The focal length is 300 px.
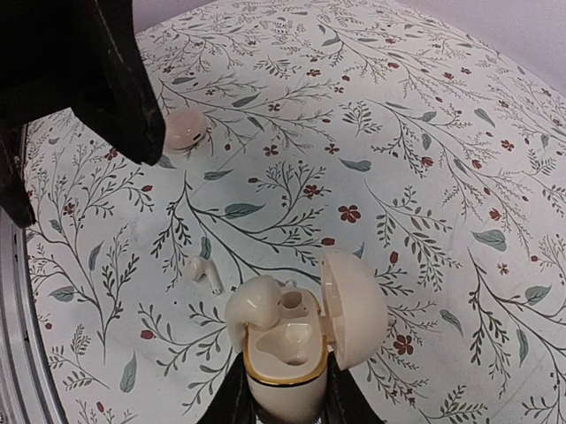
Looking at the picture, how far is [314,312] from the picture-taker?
3.39 inches

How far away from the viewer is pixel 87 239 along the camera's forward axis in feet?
0.767

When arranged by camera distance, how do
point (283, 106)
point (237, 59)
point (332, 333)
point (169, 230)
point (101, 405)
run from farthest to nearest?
point (237, 59), point (283, 106), point (169, 230), point (101, 405), point (332, 333)

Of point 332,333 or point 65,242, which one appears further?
point 65,242

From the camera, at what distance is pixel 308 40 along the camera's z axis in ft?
1.260

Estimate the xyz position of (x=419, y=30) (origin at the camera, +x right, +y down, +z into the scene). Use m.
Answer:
(0.221, -0.292, 0.396)

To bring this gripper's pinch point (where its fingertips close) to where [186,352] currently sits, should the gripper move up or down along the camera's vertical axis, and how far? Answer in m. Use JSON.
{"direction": "down", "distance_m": 0.043}

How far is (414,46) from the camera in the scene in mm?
364

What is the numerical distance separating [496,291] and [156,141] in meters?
0.232

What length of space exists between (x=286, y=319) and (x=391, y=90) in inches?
11.90

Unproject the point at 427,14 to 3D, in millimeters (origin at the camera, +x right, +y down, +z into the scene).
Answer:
(270, -367, 438)

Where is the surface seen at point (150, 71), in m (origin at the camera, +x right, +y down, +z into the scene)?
(-0.196, -0.205, 0.383)

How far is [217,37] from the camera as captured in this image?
1.367 ft

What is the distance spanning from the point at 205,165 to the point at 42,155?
10.19 inches

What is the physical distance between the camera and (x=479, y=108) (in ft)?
0.934

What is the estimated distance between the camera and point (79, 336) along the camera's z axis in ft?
0.611

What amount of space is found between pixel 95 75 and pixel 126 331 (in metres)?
0.176

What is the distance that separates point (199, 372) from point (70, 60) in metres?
0.186

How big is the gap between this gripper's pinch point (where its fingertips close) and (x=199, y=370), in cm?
11.0

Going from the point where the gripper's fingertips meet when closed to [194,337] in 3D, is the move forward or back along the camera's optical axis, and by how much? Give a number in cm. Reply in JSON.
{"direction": "forward", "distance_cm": 9.1}

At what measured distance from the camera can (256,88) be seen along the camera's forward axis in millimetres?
323

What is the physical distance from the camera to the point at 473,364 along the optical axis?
155 millimetres

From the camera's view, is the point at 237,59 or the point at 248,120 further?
the point at 237,59

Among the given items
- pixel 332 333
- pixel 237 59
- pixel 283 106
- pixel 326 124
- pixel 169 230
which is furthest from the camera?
pixel 237 59

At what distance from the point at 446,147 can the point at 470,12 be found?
36.7cm

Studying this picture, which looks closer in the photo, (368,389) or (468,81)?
(368,389)

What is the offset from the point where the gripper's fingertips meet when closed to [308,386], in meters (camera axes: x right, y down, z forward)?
(0.005, -0.010, -0.029)
